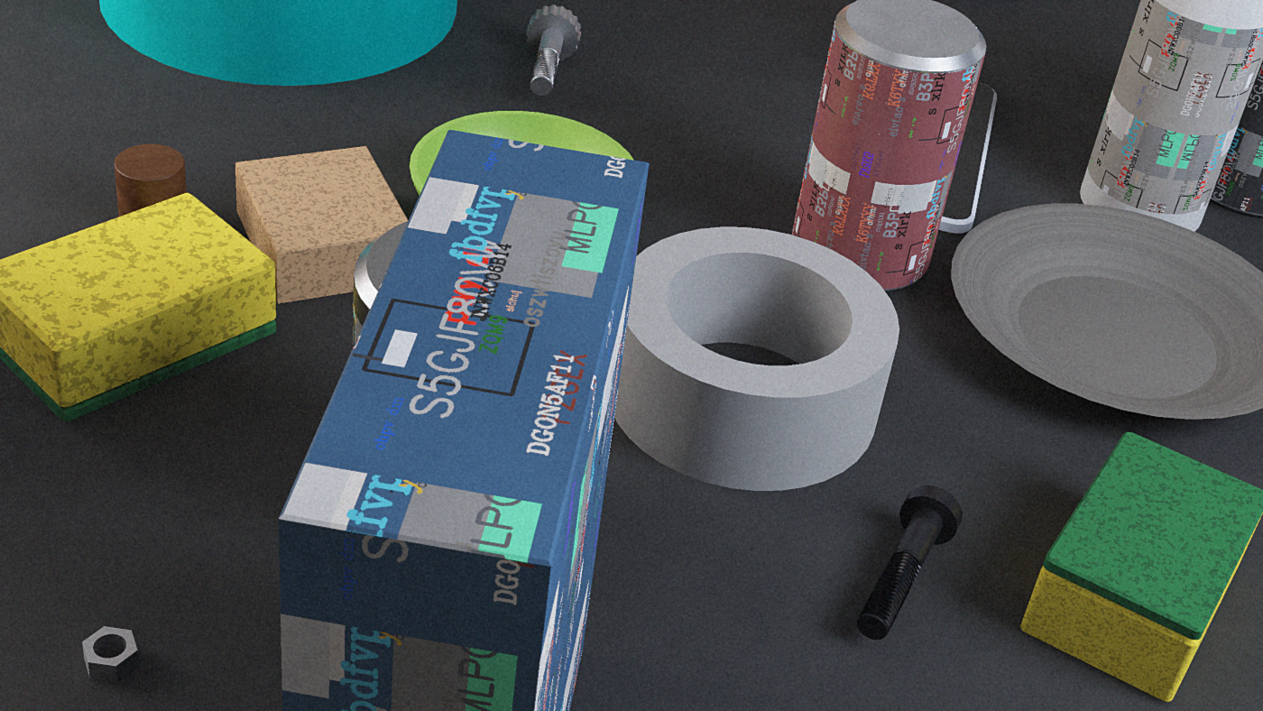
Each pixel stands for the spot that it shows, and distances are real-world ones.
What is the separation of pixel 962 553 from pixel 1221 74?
29.0 centimetres

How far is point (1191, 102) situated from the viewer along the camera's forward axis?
0.811 metres

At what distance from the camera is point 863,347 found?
0.679 metres

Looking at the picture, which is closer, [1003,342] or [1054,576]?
[1054,576]

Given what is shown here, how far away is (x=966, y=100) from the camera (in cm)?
74.1

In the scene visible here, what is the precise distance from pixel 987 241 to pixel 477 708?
0.486 m

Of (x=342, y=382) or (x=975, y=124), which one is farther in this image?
(x=975, y=124)

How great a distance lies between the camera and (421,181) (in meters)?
0.788

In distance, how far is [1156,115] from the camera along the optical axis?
0.821 m

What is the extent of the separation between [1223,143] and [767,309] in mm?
260

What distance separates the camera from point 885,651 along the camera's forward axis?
61.8 centimetres

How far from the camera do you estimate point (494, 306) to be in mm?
419

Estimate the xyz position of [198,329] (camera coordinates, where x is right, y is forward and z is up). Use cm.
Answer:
(-17.3, 68.8, 1.0)

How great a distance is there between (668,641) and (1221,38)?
1.311 feet

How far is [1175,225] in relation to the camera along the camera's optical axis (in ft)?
2.717

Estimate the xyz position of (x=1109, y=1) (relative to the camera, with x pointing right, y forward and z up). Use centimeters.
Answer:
(29.8, 107.2, 22.1)

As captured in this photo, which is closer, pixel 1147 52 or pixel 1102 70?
pixel 1147 52

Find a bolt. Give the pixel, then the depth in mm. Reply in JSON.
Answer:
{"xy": [923, 530], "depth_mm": 645}

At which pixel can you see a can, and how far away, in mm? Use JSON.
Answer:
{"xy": [889, 133], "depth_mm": 738}
